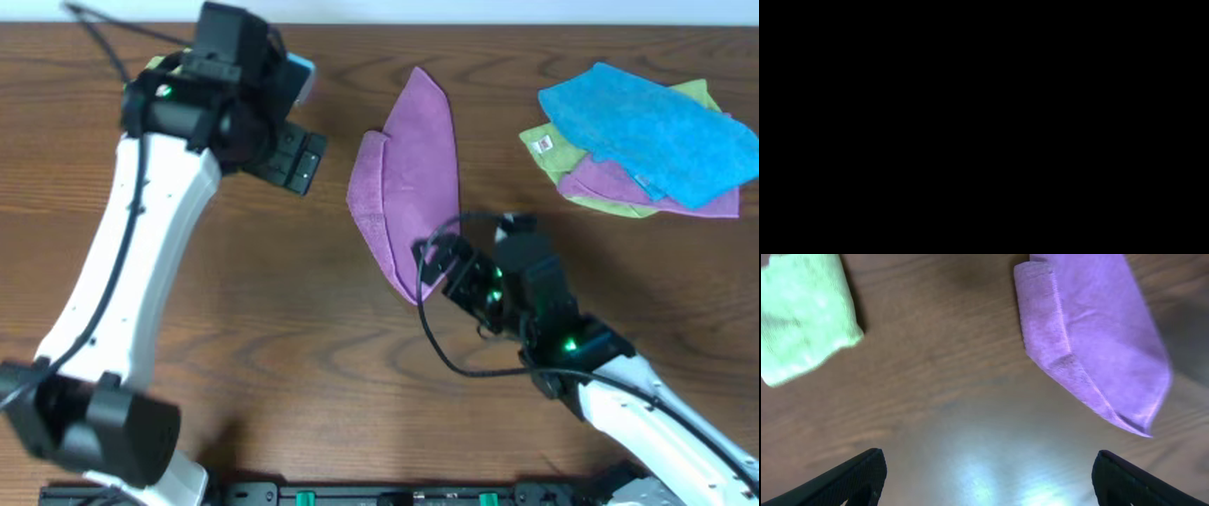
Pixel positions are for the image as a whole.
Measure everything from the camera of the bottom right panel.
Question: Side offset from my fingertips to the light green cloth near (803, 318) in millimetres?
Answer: 234 mm left

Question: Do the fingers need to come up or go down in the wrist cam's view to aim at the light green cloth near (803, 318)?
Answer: up

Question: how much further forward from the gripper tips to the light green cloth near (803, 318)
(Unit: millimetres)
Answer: 222 mm

